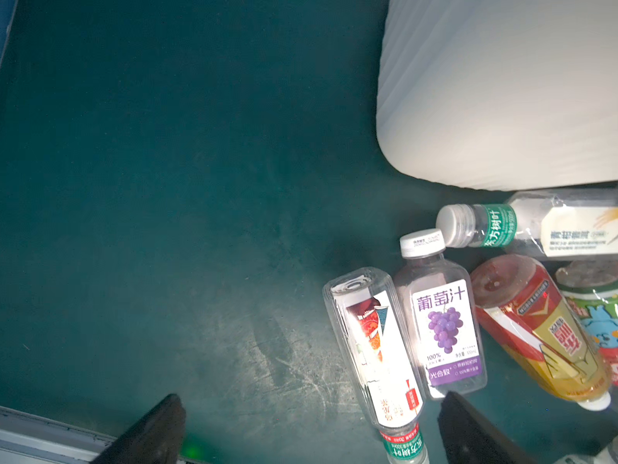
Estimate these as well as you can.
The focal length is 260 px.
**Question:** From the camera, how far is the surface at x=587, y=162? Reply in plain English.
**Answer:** From where the picture was taken, the surface at x=587, y=162 is about 14.5cm away.

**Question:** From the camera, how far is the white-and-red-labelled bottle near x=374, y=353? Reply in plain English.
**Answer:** From where the picture was taken, the white-and-red-labelled bottle near x=374, y=353 is about 21.4cm away.

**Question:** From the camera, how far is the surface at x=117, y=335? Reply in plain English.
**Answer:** From where the picture was taken, the surface at x=117, y=335 is about 25.9cm away.

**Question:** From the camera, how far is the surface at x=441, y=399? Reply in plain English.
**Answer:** From where the picture was taken, the surface at x=441, y=399 is about 25.0cm away.

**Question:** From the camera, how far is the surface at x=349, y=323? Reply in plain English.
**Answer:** From where the picture was taken, the surface at x=349, y=323 is about 21.2cm away.

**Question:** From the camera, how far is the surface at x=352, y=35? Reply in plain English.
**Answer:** From where the picture was taken, the surface at x=352, y=35 is about 26.6cm away.

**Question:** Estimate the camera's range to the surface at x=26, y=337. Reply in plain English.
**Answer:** From the viewpoint of this photo, the surface at x=26, y=337 is 25.3cm away.

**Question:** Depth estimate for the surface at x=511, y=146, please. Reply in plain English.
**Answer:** From the lens, the surface at x=511, y=146 is about 14.8cm away.

